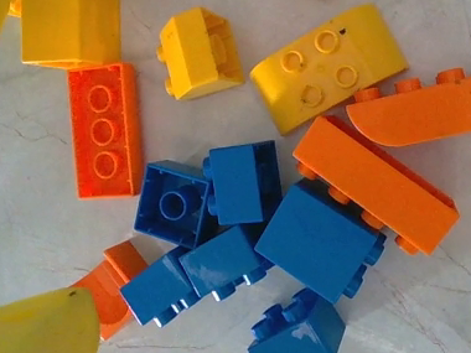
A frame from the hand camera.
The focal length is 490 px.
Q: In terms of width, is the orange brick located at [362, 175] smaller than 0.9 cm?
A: No.
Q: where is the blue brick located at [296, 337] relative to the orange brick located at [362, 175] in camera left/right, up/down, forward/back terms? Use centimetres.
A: 2.4 cm to the left, then 6.5 cm down, then 0.9 cm forward.
